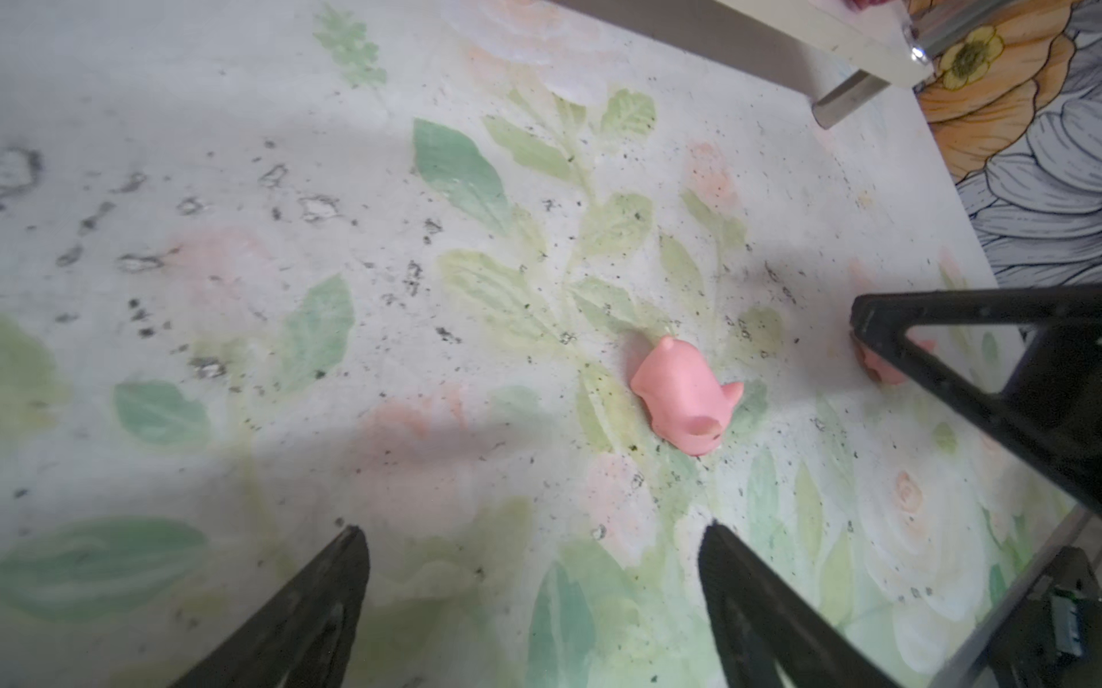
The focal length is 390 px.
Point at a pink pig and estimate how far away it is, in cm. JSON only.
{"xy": [690, 407], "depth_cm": 15.2}
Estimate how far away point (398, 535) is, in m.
0.12
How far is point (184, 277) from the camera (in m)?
0.11
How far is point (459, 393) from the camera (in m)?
0.14
